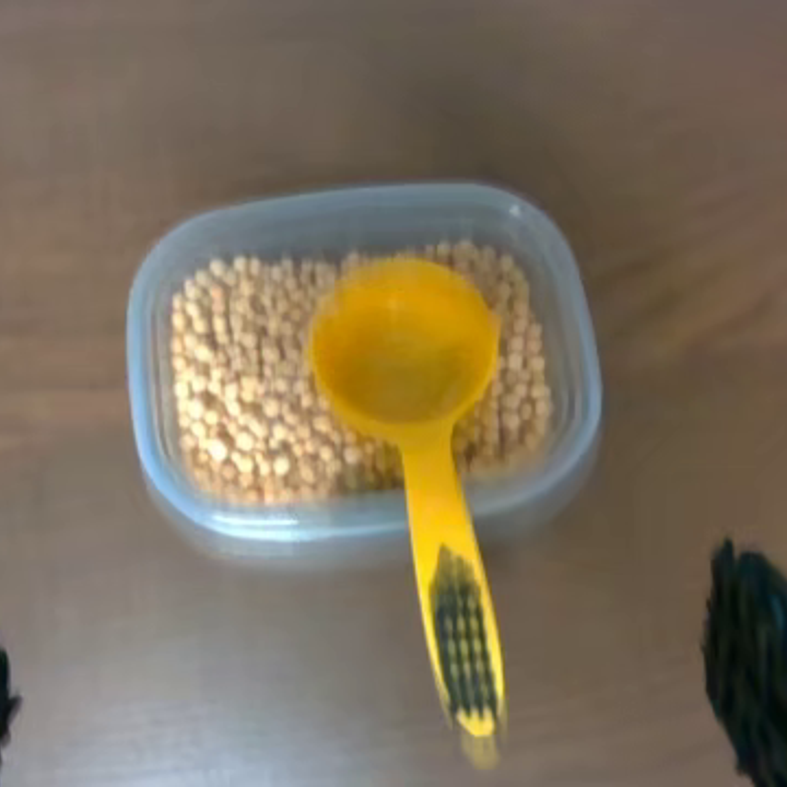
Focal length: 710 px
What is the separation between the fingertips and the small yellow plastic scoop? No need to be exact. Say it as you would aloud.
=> Seven inches
